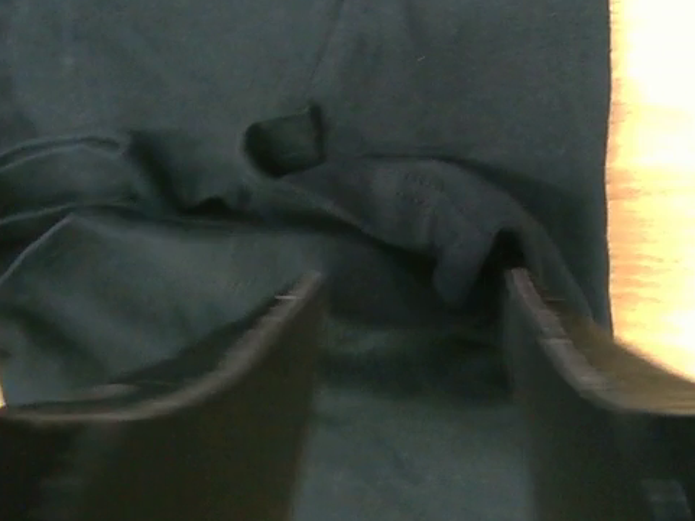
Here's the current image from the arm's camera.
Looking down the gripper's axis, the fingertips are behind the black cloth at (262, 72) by 0.07 m.
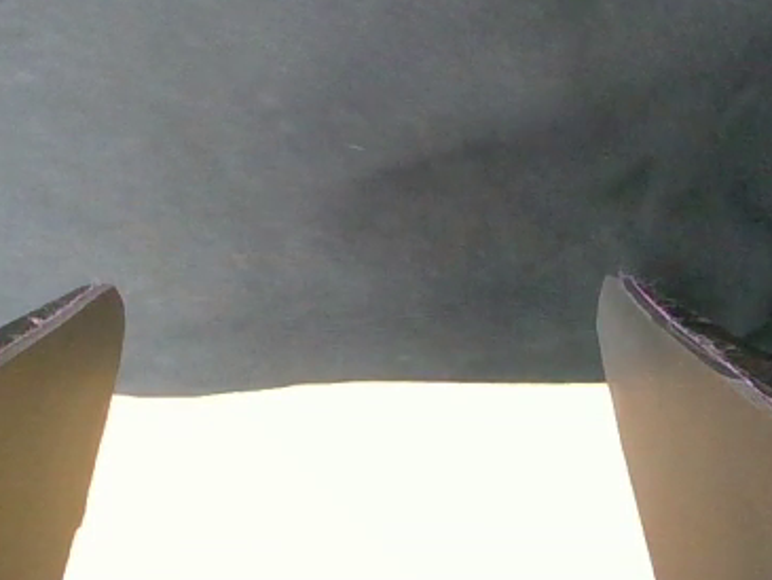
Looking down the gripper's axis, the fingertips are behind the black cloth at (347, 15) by 0.05 m.
